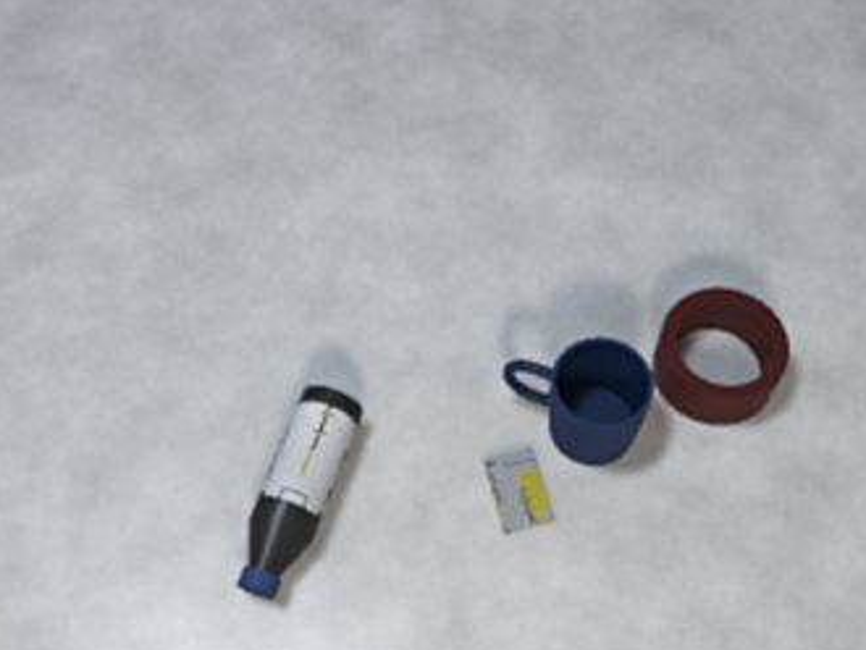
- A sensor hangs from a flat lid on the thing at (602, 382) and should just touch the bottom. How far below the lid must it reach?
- 7.1 centimetres
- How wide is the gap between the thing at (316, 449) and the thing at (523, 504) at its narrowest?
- 10.1 centimetres
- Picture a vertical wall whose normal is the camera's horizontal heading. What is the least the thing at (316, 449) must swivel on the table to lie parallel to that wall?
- 72°
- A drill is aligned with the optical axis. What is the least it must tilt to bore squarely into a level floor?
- 30°
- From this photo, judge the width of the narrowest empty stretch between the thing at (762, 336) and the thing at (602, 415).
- 2.6 centimetres
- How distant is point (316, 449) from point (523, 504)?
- 16.4 centimetres
